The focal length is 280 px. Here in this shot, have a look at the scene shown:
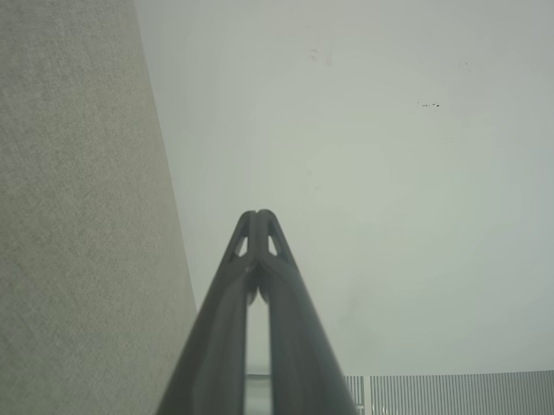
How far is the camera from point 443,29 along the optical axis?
50.0 centimetres

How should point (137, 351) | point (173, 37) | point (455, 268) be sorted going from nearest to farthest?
point (137, 351)
point (173, 37)
point (455, 268)

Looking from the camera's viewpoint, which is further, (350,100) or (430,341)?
(430,341)

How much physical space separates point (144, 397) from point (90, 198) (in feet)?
0.81

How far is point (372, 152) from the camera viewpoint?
639mm

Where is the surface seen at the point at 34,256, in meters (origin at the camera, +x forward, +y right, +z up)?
(0.161, -0.146, -0.030)

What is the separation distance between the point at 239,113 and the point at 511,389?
1.25 meters

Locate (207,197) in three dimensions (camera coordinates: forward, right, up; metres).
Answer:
(0.698, -0.176, 0.024)

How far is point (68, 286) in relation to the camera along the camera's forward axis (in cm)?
19.0

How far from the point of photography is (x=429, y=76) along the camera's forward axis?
547mm

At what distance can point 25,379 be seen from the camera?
15.6 cm

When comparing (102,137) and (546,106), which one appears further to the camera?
(546,106)

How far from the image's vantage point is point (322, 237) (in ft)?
2.56

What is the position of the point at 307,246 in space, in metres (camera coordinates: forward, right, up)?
(0.799, 0.085, -0.109)

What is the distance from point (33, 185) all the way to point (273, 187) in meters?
0.55

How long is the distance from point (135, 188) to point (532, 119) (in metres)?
0.77

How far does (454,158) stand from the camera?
0.64 m

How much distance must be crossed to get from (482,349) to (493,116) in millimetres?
831

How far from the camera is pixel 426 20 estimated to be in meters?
0.49

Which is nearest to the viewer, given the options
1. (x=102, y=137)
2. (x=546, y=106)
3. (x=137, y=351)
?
(x=102, y=137)

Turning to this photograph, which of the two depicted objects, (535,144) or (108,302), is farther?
(535,144)

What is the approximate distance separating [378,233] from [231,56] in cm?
56.2

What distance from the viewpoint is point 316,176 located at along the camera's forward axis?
26.43 inches
